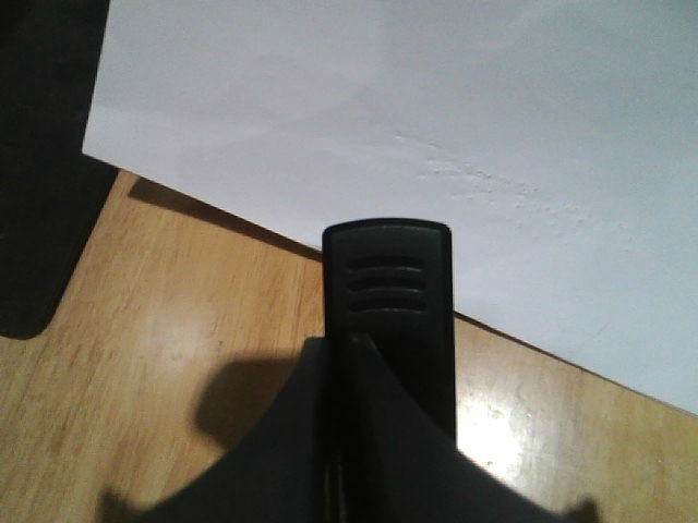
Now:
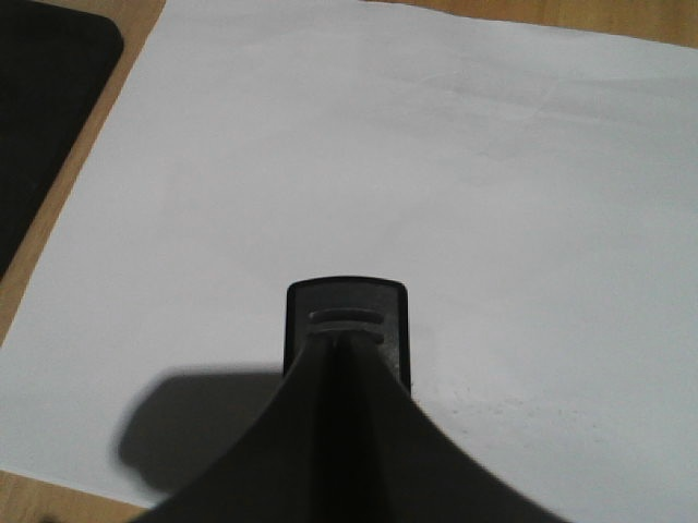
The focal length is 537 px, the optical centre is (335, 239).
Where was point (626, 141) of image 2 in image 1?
[653, 95]
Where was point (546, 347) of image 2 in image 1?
[576, 287]
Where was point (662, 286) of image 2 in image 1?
[687, 229]
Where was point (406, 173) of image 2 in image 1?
[442, 134]
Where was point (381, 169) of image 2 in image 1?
[418, 131]
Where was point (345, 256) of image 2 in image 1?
[386, 211]
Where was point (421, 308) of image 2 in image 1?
[458, 256]
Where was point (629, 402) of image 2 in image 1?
[654, 335]
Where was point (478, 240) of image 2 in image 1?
[511, 193]
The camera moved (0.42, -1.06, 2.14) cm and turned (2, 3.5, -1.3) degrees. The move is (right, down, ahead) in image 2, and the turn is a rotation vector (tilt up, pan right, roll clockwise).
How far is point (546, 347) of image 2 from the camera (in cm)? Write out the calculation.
Same point in image 1: (576, 287)
Lens distortion: small
Without the rotation = (576, 287) rotated by (-2, -3.5, 1.3) degrees = (537, 310)
Shift in y = 310 - 347 = -37 px
Pixels from centre = 310 - 239 = 71 px
Depth = (focal length · move down - pixels from centre · move ahead) / shift = (537 · (-1.06) - 71 · 2.14) / (-37) = (-569.22 - 151.94) / (-37) = -721.16 / (-37) = 19.5 cm
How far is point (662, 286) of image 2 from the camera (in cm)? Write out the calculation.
Same point in image 1: (687, 229)
Lens distortion: small
Without the rotation = (687, 229) rotated by (-2, -3.5, 1.3) degrees = (642, 255)
Shift in y = 255 - 286 = -31 px
Pixels from centre = 255 - 239 = 16 px
Depth = (focal length · move down - pixels from centre · move ahead) / shift = (537 · (-1.06) - 16 · 2.14) / (-31) = (-569.22 - 34.24) / (-31) = -603.46 / (-31) = 19.5 cm
